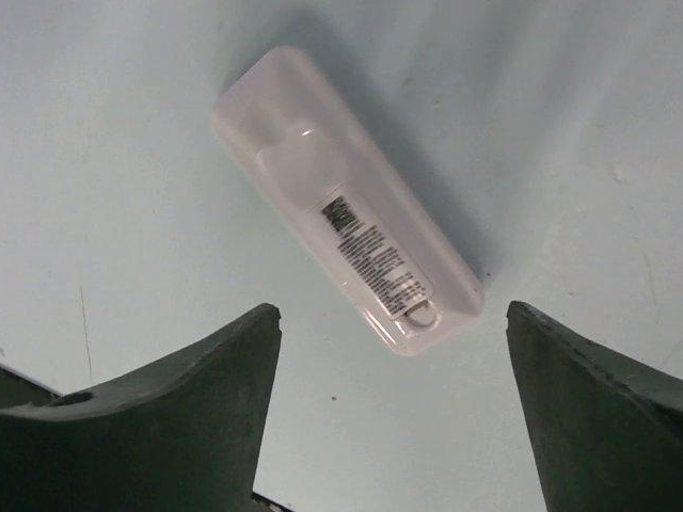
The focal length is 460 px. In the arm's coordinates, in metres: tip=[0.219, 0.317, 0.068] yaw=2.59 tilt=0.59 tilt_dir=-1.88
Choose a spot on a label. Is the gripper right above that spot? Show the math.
Label: at (376, 256)
Spot straight below the gripper: (406, 276)
Gap right in the image: about -0.012 m
Gap up in the image: about 0.008 m
Image right, in the arm's axes = (cos(yaw), sin(yaw)) = (cos(2.59), sin(2.59)) = (-0.852, 0.524)
Image up, in the arm's axes = (-sin(yaw), cos(yaw)) = (-0.524, -0.852)
Move = gap right * image right + gap up * image up = -0.012 * (-0.852, 0.524) + 0.008 * (-0.524, -0.852) = (0.006, -0.013) m
Goal = tip + move = (0.219, 0.317) + (0.006, -0.013) = (0.225, 0.304) m
Length of the move = sqrt(0.006^2 + (-0.013)^2) = 0.014 m
Lined up (within 0.02 m)? 0.014 < 0.02, so yes
